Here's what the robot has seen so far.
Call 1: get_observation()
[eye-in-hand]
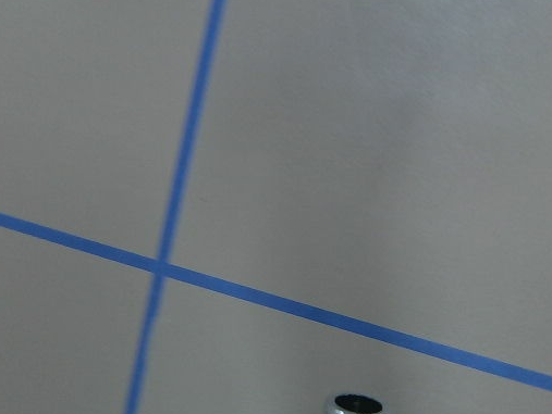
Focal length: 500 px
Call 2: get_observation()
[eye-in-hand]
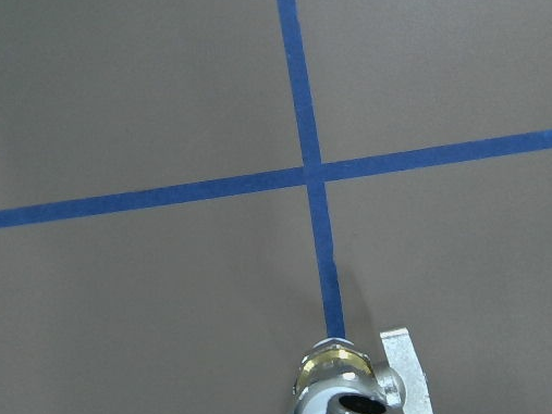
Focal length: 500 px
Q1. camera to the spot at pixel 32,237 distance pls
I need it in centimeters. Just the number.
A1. 29.2

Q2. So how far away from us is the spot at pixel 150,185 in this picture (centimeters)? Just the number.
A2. 28.4

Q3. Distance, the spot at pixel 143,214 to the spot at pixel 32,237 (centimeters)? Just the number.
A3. 6.6

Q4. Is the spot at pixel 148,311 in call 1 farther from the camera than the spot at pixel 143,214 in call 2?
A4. Yes

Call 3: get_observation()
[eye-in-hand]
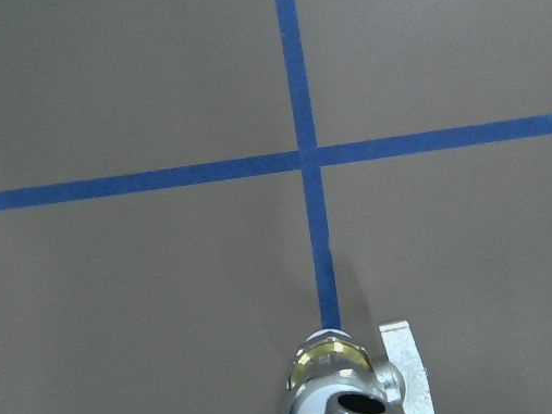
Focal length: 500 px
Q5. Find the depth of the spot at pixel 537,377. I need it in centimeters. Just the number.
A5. 25.1

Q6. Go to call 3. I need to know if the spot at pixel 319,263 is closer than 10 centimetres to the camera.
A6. No

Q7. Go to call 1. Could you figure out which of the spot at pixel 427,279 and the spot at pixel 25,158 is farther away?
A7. spot at pixel 25,158

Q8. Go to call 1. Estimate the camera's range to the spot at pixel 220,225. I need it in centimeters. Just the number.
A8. 36.3

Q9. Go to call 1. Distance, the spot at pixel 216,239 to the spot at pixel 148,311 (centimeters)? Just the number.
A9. 7.6

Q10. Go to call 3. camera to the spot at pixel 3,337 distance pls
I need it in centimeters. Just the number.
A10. 28.0

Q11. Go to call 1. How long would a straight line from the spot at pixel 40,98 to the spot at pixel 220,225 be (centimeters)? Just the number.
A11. 16.7

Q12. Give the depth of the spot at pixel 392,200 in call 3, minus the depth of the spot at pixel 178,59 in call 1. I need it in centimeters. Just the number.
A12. -10.5

